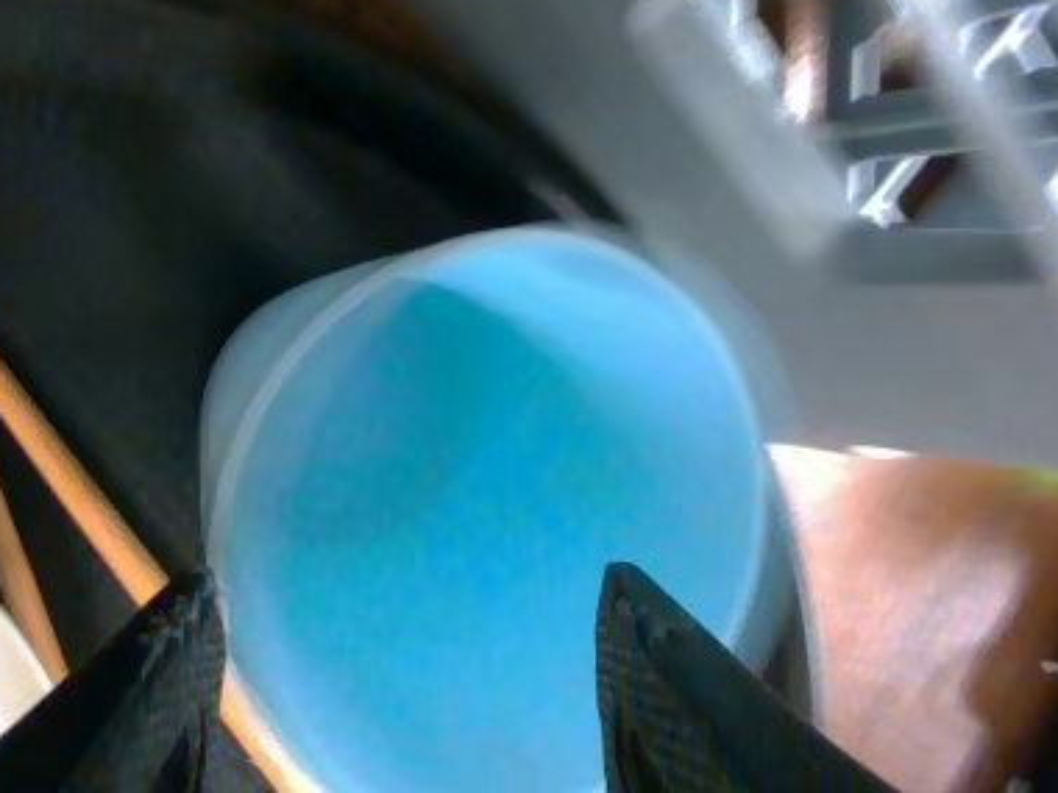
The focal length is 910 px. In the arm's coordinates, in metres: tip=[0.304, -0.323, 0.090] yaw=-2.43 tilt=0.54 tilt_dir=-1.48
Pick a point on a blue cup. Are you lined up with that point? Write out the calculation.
Blue cup: at (430, 594)
Where the gripper would land: (254, 444)
Offset right in the image ≈ 0.021 m
Offset up in the image ≈ -0.018 m
Image right, in the arm's axes = (cos(yaw), sin(yaw)) = (cos(-2.43), sin(-2.43)) = (-0.757, -0.653)
Image up, in the arm's axes = (-sin(yaw), cos(yaw)) = (0.653, -0.757)
Move = offset right × image right + offset up × image up = 0.021 × (-0.757, -0.653) + (-0.018) × (0.653, -0.757) = (-0.028, 0.000) m
Target = tip + move = (0.304, -0.323) + (-0.028, 0.000) = (0.276, -0.323) m
Distance to move = √((-0.028)² + 0.000²) = 0.028 m
Lined up (within 0.02 m)? 0.028 ≥ 0.02, so no
